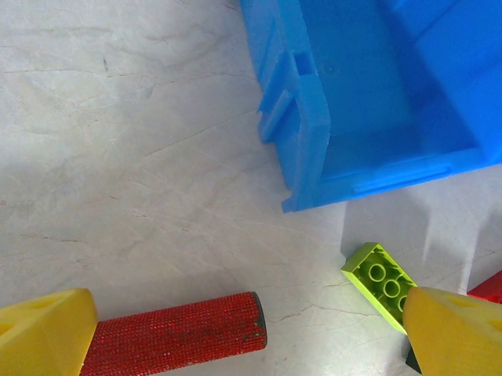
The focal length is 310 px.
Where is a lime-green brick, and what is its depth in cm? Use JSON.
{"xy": [380, 282], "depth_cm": 22.9}
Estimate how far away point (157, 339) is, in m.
0.191
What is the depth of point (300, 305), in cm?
23.7
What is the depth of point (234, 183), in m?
0.245
